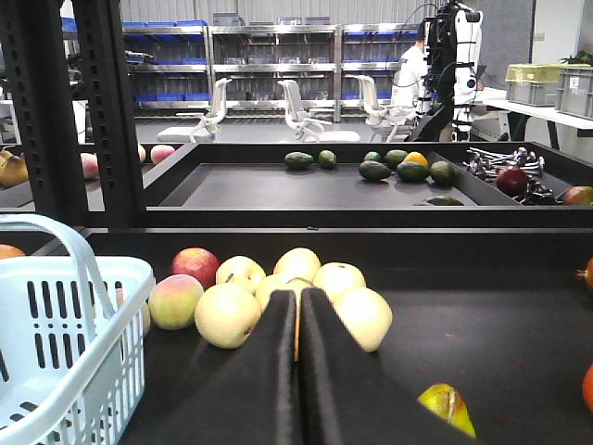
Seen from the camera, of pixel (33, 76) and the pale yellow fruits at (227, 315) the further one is pixel (33, 76).
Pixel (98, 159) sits 81.9 centimetres from the camera.
